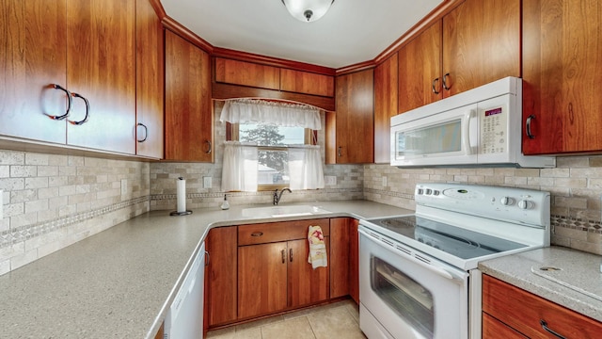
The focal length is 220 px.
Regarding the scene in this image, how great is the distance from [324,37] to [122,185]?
6.20ft

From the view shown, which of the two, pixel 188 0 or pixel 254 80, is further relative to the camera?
pixel 254 80

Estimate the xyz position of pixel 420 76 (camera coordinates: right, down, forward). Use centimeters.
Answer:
(88, -68, 164)

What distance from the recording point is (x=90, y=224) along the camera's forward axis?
126 centimetres

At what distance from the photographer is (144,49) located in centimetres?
129

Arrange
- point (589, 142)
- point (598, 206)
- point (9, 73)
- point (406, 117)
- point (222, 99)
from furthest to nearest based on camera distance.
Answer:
point (222, 99) → point (406, 117) → point (598, 206) → point (589, 142) → point (9, 73)

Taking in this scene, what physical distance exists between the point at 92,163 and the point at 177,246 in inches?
29.9

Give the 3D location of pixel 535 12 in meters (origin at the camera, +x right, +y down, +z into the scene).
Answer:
(1.06, -0.71, 1.01)

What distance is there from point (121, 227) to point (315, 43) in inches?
77.8

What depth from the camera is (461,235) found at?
1334 mm

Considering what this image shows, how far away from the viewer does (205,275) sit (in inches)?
62.4

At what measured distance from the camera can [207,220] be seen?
1667 mm

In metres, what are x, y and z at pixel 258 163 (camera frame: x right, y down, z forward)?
(-0.46, -0.07, 2.41)

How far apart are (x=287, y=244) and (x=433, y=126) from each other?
1.38 meters

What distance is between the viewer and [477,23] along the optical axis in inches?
49.6

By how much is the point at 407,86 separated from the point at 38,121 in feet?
6.61

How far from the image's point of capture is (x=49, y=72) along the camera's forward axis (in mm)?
655

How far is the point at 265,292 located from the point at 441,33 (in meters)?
2.27

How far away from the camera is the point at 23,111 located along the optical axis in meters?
0.58

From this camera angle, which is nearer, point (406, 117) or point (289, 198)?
point (406, 117)

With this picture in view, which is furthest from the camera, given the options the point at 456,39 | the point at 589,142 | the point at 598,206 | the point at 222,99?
the point at 222,99

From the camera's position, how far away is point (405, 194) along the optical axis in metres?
2.16

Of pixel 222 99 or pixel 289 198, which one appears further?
pixel 289 198
